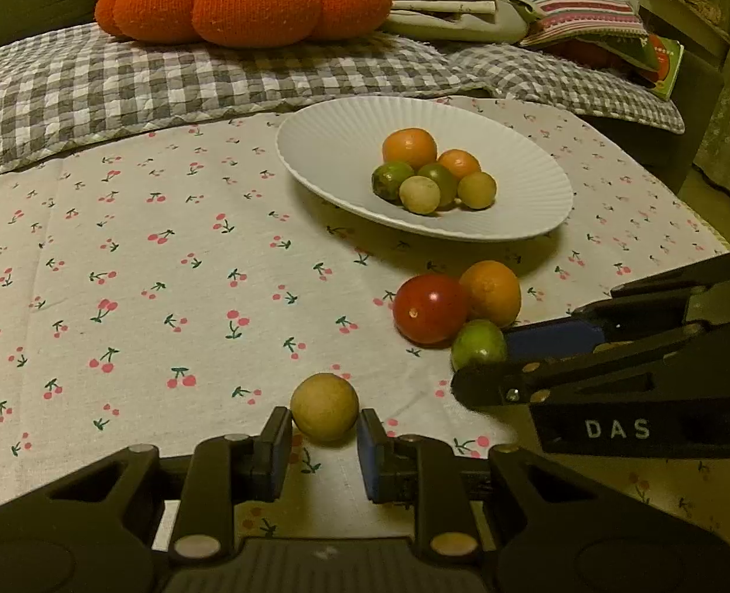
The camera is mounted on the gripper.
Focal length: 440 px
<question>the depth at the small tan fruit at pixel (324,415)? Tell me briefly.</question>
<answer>The small tan fruit at pixel (324,415) sits about 0.150m away.</answer>
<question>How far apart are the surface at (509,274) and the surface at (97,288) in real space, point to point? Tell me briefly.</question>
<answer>Straight line: 0.228m.</answer>
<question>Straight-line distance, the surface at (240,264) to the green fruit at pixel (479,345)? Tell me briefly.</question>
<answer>approx 0.137m</answer>
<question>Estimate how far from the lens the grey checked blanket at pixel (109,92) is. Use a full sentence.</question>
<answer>The camera is 0.323m from the grey checked blanket at pixel (109,92).</answer>
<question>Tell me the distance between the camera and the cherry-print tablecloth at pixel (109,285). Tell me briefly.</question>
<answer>About 0.218m from the camera.</answer>
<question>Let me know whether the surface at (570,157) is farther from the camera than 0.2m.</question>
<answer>yes</answer>
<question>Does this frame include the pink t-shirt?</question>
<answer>no</answer>
